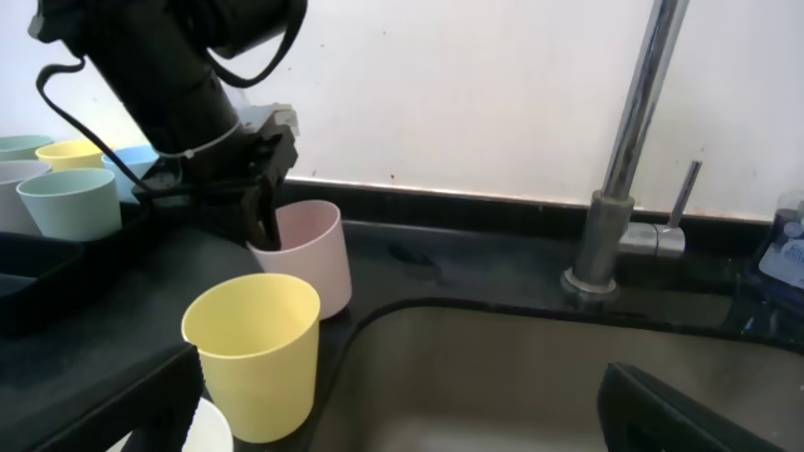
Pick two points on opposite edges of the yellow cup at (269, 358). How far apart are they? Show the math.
Physical span ~ 10.0 cm
Opposite edges: (233, 279), (300, 423)
Apparent span = sqrt((300 - 233)**2 + (423 - 279)**2) = 159 px
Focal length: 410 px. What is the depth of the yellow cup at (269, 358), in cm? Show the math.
Distance = focal length * physical span / apparent span = 410 * 10.0 / 159 = 25.8 cm
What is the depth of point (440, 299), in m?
0.393
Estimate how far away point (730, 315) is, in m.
0.383
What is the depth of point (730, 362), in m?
0.367
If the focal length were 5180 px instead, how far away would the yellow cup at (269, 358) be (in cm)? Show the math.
Distance = focal length * physical span / apparent span = 5180 * 10.0 / 159 = 325.8 cm
